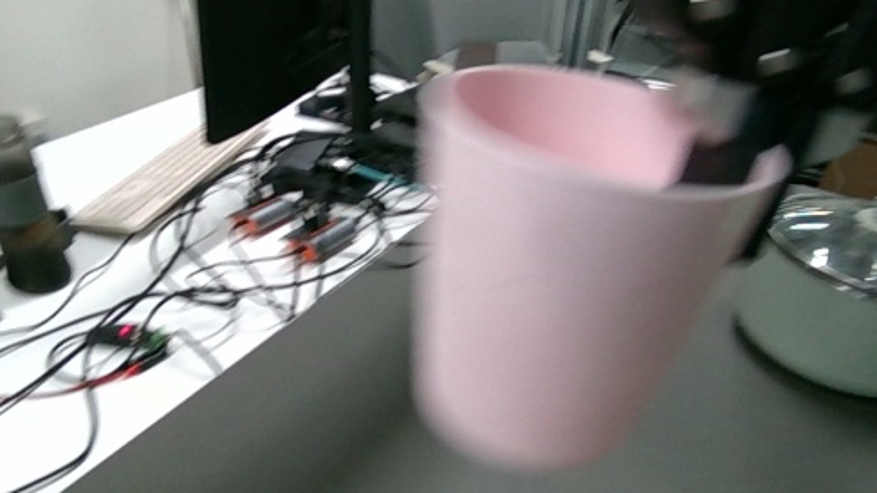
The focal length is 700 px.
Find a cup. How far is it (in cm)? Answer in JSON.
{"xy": [572, 266], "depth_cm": 21.9}
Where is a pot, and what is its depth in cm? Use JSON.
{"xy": [865, 293], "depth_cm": 69.4}
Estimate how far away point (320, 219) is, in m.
1.007
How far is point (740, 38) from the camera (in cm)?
22.3
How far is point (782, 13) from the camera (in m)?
0.216
